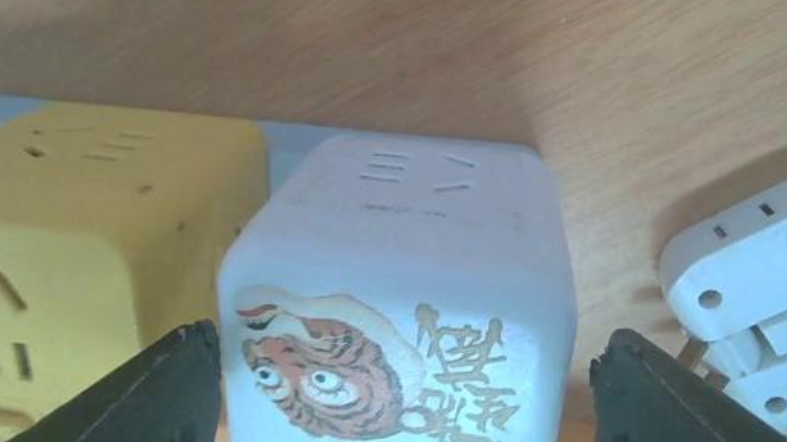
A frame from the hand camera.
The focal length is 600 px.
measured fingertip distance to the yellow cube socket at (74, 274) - 0.055 m
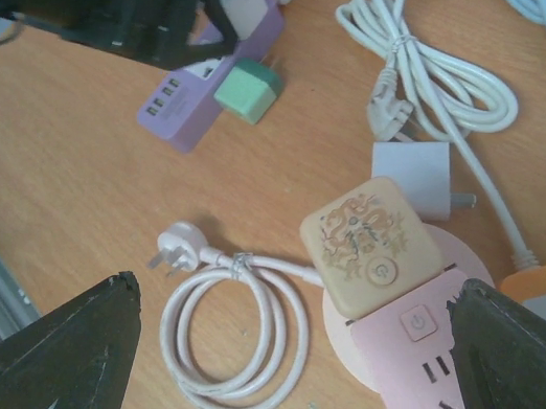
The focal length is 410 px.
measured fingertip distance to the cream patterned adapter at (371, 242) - 0.111 m
